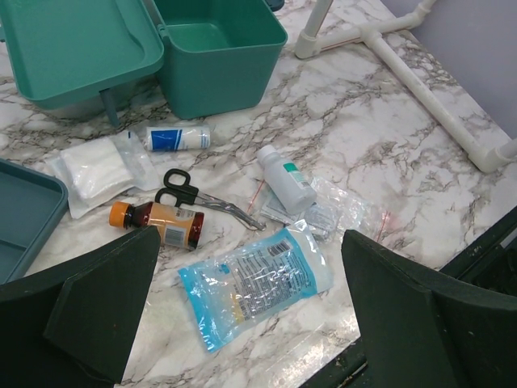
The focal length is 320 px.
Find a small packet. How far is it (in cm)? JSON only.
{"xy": [236, 288], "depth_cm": 35.9}
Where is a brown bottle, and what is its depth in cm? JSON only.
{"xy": [178, 225], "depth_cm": 34.5}
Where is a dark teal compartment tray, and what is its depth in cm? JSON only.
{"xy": [33, 197], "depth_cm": 35.7}
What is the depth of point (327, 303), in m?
0.40
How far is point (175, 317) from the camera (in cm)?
34.3
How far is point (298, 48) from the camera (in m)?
0.58
